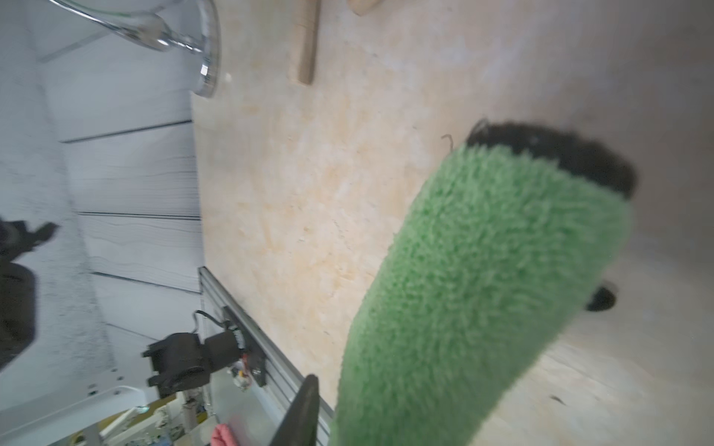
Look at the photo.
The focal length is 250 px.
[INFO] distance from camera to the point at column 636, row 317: 5 in
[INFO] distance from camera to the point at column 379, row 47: 8 in
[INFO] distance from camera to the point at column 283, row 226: 14 in
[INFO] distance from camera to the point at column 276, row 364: 16 in
